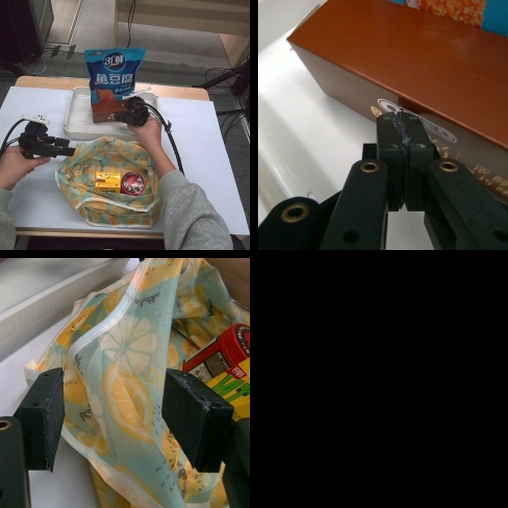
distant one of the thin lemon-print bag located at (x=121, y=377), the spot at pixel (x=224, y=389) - the spot at pixel (x=224, y=389)
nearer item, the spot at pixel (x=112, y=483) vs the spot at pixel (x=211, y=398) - the spot at pixel (x=211, y=398)
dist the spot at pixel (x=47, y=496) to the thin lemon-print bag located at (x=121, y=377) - 9.5 centimetres
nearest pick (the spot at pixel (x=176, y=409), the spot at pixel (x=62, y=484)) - the spot at pixel (x=176, y=409)
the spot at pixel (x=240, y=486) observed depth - 7.1 centimetres
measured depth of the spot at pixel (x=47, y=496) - 14.5 centimetres
